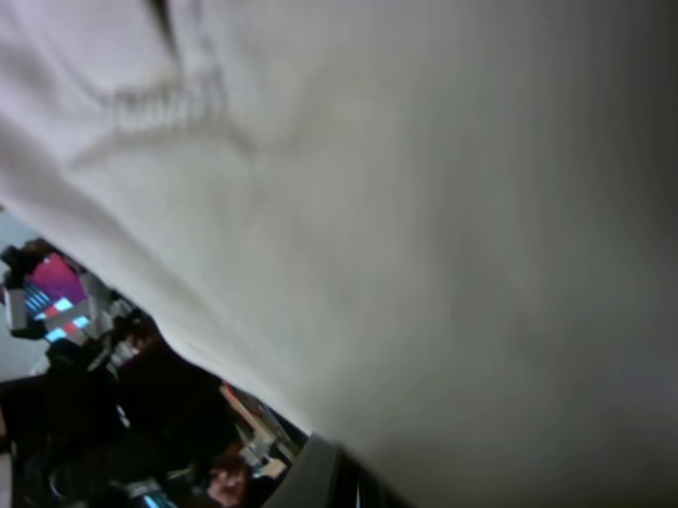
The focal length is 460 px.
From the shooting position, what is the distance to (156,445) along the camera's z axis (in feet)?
1.038

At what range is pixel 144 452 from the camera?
312mm

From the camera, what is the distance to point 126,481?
30.5 cm

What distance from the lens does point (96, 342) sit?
1.115 ft

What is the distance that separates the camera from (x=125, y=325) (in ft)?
1.134

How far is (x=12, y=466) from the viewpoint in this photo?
0.901 ft

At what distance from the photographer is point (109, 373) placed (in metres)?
0.320

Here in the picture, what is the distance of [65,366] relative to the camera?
1.027 feet
